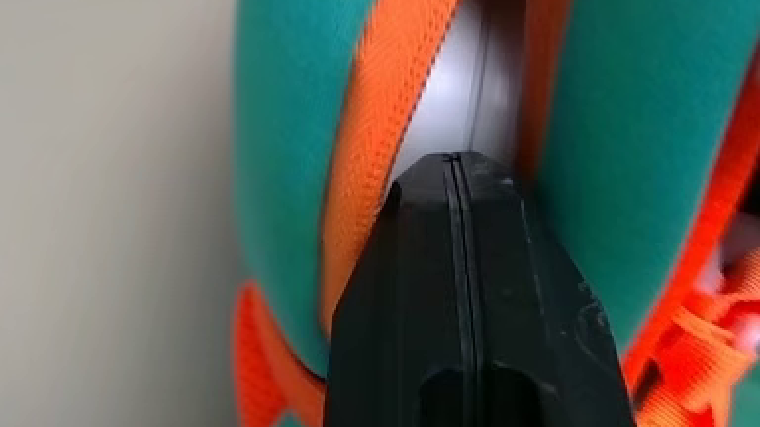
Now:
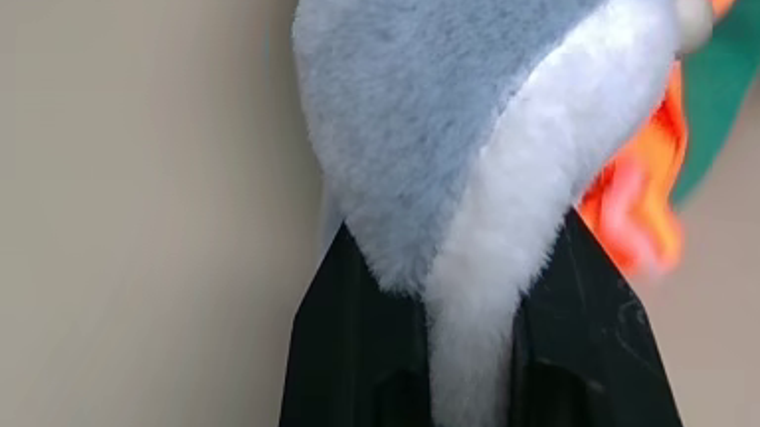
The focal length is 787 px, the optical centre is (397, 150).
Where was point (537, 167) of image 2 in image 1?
moved
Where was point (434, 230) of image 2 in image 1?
moved
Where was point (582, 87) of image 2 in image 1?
moved
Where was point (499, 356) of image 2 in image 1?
moved
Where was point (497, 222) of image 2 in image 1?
moved
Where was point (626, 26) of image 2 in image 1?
moved
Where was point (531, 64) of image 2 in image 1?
moved
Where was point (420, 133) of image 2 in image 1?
moved
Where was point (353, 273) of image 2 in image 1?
on the gripper
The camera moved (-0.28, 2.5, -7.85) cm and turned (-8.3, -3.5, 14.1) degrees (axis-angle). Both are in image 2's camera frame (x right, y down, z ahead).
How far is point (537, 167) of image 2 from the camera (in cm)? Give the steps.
Match in image 1: it moved, so can't triangulate
Depth by eye ≈ 9.2 cm
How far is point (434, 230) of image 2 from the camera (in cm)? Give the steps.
Match in image 1: it moved, so can't triangulate
Depth by eye ≈ 9.0 cm
